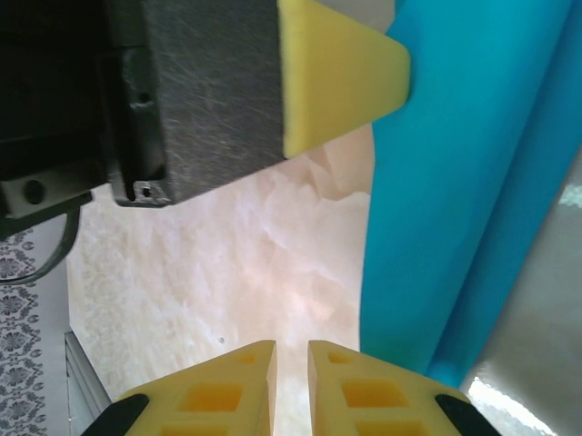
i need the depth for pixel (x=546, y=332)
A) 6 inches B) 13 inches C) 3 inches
C)
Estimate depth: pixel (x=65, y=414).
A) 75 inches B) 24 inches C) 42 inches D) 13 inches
B)
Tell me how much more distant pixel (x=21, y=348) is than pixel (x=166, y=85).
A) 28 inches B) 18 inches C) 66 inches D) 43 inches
B)
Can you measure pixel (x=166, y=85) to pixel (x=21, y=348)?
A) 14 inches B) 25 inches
B)
